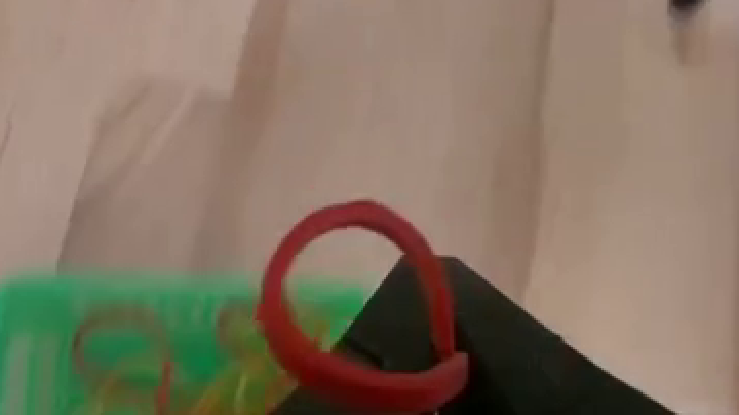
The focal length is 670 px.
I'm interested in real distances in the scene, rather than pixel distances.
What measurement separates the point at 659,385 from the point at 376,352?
0.880 feet

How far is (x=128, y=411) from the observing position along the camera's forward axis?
0.24 m

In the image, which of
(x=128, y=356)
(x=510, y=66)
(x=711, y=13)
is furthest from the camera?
(x=711, y=13)

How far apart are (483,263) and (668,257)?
9.5 centimetres

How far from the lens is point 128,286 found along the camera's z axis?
0.20m

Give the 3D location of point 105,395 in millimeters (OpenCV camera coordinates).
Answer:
(-92, 65, 238)

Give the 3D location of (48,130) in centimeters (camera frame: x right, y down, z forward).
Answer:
(-12.1, -2.9, 25.2)

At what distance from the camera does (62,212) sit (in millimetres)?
248

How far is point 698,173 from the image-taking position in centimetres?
32.8

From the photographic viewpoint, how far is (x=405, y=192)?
285 mm

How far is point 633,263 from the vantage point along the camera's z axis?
1.011ft

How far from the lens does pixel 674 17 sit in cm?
34.3

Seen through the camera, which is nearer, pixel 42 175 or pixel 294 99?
pixel 42 175

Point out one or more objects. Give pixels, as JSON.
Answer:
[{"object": "red rubber band", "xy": [337, 298]}]

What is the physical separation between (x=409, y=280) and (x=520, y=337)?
0.074 ft

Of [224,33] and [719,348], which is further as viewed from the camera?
[719,348]

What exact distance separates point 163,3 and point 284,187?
0.09m

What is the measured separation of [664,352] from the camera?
30.4 centimetres
